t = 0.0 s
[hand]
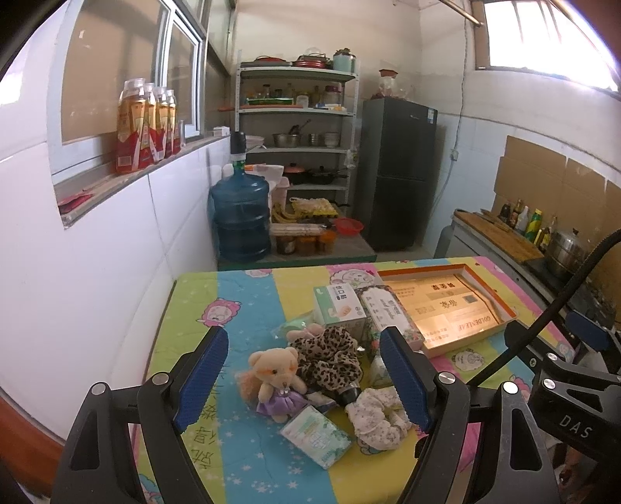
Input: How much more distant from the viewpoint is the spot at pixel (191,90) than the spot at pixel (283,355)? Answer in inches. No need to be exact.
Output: 22 inches
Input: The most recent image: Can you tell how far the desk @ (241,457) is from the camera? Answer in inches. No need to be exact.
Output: 9 inches
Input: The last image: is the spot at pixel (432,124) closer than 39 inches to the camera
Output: no
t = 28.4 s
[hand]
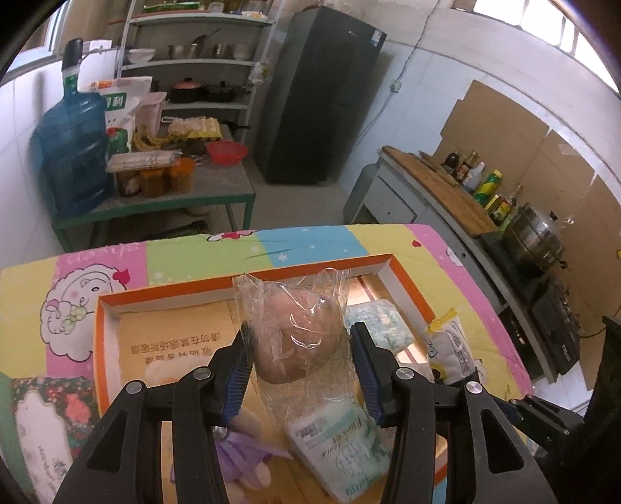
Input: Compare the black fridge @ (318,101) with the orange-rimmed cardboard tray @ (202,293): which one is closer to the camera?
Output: the orange-rimmed cardboard tray
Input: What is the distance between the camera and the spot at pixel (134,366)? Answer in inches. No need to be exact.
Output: 5 inches
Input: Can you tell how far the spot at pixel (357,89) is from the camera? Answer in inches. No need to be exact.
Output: 56 inches
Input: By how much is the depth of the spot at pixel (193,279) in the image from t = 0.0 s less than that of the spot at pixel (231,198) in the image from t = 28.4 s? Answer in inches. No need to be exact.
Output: 10 inches
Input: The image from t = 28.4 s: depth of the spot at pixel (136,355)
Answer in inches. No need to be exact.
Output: 6 inches
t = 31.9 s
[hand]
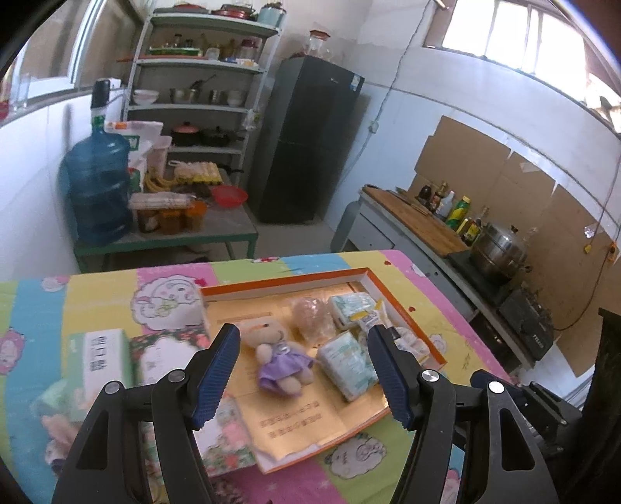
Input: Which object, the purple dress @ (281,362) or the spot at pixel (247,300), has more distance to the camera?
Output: the spot at pixel (247,300)
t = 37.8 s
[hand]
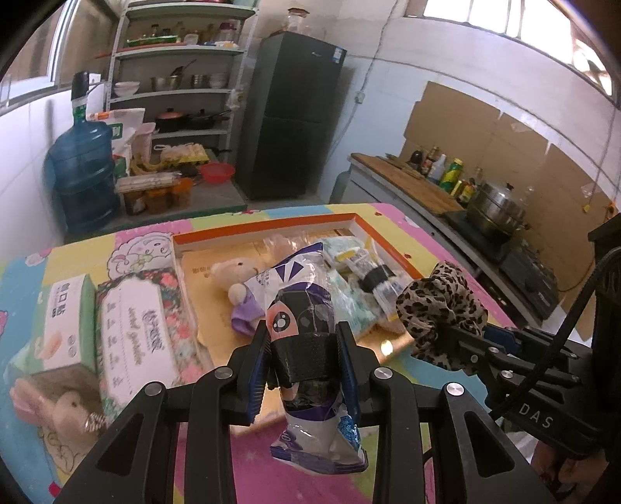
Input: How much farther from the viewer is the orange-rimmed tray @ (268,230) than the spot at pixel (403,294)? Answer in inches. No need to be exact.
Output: 7 inches
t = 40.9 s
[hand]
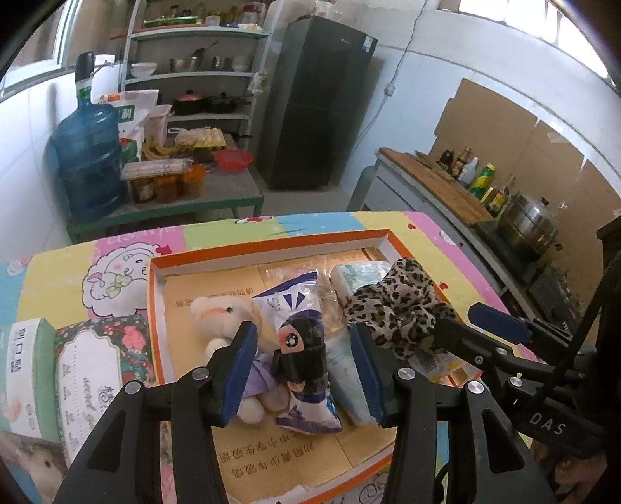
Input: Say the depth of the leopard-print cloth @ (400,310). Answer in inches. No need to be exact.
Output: 7 inches
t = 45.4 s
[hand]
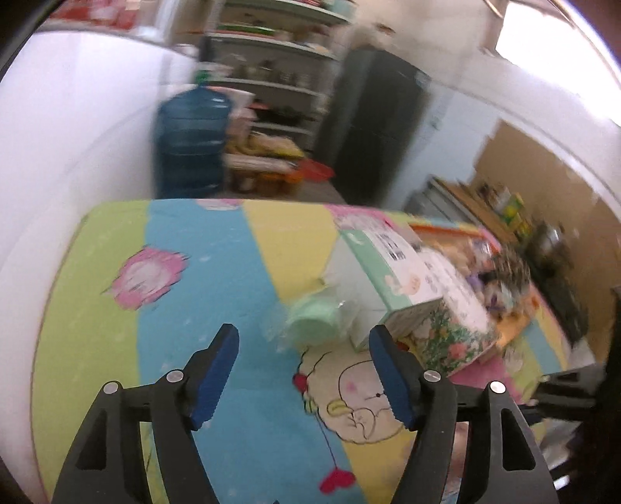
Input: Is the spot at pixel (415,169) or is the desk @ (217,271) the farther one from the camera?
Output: the spot at pixel (415,169)
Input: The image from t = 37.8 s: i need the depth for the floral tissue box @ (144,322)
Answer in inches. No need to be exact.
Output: 6 inches
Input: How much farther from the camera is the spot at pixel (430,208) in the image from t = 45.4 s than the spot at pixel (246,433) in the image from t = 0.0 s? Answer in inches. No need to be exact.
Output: 40 inches
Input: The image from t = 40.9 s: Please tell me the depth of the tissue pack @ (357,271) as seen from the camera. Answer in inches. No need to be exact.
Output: 10 inches
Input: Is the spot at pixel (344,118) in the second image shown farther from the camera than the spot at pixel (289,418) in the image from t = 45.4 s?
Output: yes
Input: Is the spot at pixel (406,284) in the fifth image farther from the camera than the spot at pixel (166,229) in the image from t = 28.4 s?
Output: no
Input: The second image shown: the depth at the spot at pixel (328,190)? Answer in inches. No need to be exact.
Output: 82 inches
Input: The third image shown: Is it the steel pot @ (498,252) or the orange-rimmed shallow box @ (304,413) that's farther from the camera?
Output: the steel pot
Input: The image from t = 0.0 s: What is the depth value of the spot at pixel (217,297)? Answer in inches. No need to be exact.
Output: 19 inches
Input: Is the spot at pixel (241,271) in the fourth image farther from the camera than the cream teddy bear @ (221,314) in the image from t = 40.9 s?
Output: yes
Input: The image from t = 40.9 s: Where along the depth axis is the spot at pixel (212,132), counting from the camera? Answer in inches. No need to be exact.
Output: 45 inches
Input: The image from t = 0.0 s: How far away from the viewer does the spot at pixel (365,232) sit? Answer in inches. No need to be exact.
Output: 89 inches
